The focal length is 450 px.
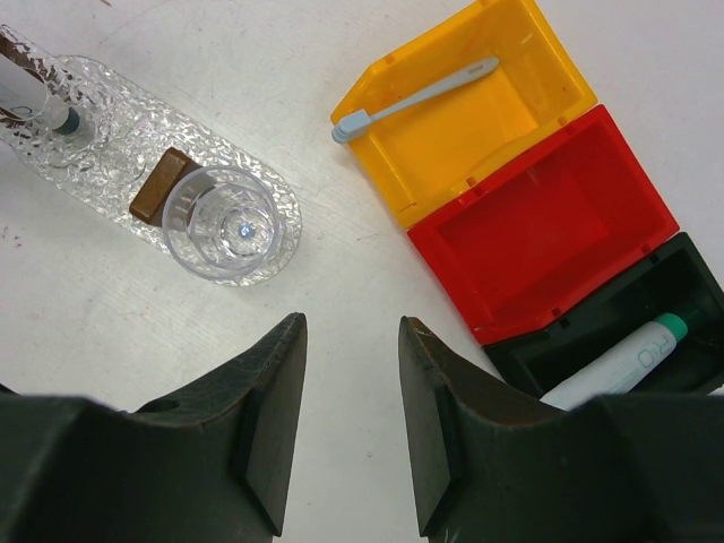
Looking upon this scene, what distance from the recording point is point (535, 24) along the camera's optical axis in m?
0.346

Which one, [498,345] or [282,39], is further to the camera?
[282,39]

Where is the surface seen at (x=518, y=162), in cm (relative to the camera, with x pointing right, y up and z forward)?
(12.4, 8.3, 34.5)

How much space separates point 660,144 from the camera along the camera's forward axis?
43.2 cm

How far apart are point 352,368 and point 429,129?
0.771 ft

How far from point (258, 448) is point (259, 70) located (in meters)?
0.408

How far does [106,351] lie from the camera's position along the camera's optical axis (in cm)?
40.7

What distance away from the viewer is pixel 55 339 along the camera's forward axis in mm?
405

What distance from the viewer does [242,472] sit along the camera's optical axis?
6.8 cm

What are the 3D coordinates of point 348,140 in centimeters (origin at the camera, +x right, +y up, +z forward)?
(-0.9, 11.1, 38.5)

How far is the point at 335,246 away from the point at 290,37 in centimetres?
20.0

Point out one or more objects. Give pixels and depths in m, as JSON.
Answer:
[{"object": "tray", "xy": [114, 148], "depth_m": 0.405}, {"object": "toothbrush", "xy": [415, 98], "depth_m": 0.383}]

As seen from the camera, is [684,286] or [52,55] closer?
[684,286]

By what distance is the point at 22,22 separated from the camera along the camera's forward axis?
1.329 feet

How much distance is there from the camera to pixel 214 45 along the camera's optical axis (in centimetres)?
41.3

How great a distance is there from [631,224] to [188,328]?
0.407m

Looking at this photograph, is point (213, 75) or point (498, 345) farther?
point (213, 75)

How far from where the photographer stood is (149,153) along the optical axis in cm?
40.7
